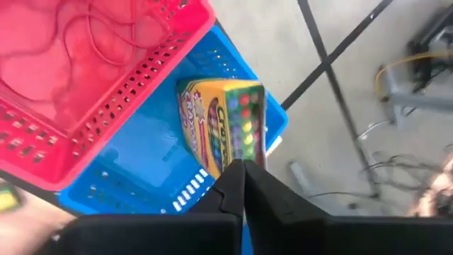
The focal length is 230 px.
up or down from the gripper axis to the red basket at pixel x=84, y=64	up
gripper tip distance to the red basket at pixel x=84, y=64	0.15 m
